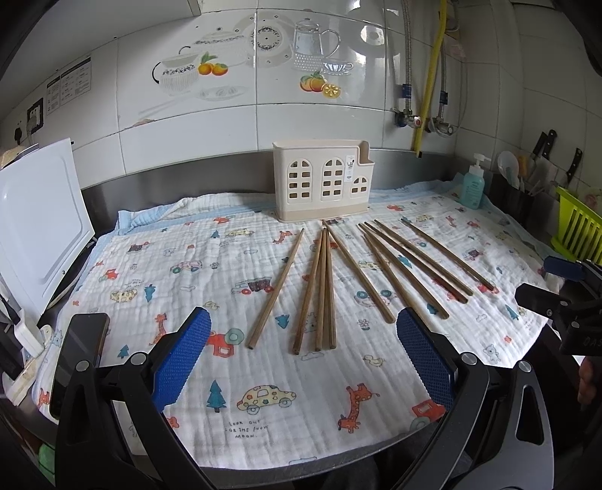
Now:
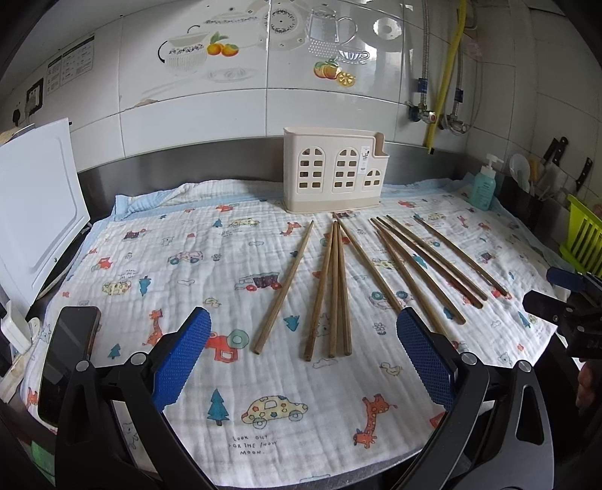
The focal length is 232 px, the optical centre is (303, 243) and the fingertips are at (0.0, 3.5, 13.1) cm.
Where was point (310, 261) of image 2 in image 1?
[300, 266]
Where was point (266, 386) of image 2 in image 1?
[259, 377]
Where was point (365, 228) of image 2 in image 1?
[353, 233]
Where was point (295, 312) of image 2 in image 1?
[286, 312]
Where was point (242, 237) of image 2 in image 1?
[237, 246]
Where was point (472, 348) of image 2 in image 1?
[456, 341]
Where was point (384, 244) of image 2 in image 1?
[370, 247]
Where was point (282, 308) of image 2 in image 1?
[274, 308]
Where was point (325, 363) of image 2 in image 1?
[312, 356]
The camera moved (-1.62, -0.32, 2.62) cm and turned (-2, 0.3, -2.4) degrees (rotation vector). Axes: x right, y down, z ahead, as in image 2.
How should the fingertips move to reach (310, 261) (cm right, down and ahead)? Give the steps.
In image 1: (300, 266)
Lens distortion: small
Corrected for the turn = (300, 266) rotated by (2, -0.3, 2.4) degrees = (298, 258)
Parallax in x = 298 - 310 = -12 px
Pixels from centre = 298 - 303 = -5 px
Depth = (focal length * move right - pixels from centre * move ahead) / parallax = (232 * (-1.62) - (-5) * 2.62) / (-12) = (-375.84 - (-13.1)) / (-12) = -362.74 / (-12) = 30.2 cm
Right of the camera = (x - centre x) * depth / focal length = (310 - 303) * 30.2 / 232 = 0.9 cm
Down from the camera = (y - centre y) * depth / focal length = (261 - 243) * 30.2 / 232 = 2.3 cm
Offset = (right, down, depth) - fingertips = (0.9, 2.3, 30.2) - (0.0, 3.5, 13.1) = (0.9, -1.2, 17.1) cm
Between the fingers? no
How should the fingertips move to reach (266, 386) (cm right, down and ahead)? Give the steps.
In image 1: (259, 377)
Lens distortion: too large to triangulate
Depth ~ 16.3 cm
Right of the camera ~ -3.1 cm
Down from the camera ~ 11.7 cm
Offset = (right, down, depth) - fingertips = (-3.1, 11.7, 16.3) - (0.0, 3.5, 13.1) = (-3.1, 8.2, 3.2) cm
Between the fingers? no
